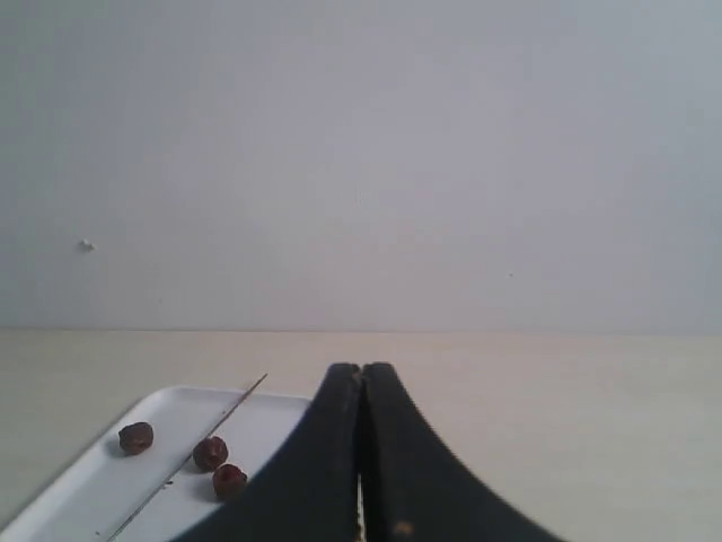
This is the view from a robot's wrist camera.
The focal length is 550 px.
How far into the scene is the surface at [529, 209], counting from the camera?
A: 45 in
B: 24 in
B
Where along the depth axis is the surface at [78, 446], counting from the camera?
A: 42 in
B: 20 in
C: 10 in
B
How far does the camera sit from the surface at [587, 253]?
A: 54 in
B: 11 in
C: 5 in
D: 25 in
D
